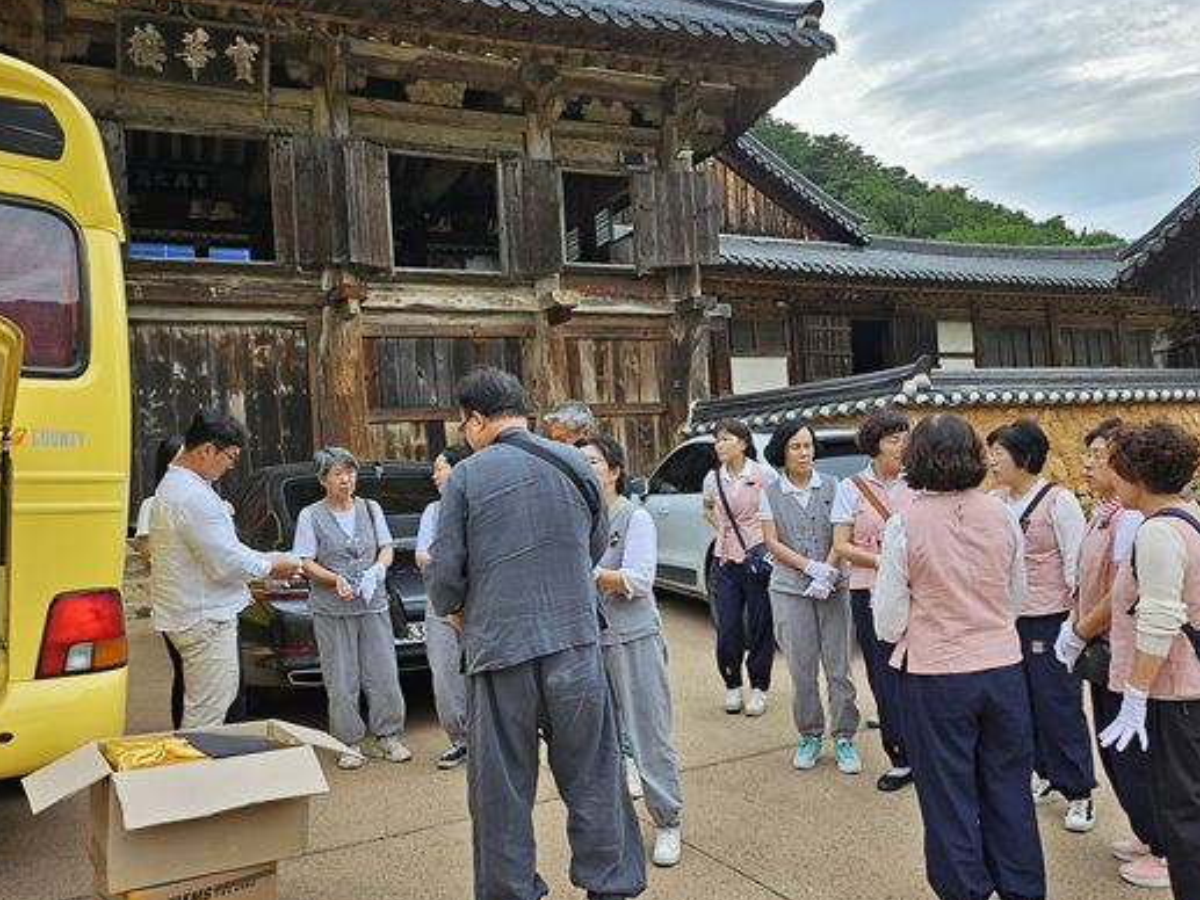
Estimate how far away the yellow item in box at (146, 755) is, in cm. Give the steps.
Opposite edges: (104, 759), (193, 745)
True span ≈ 27.6 cm
Span in pixels = √((193 − 104)² + (759 − 745)²) = 90 px
Focal length ≈ 910 px
Distance = focal length × true span / span in pixels = 910 × 27.6 / 90 = 279.1 cm
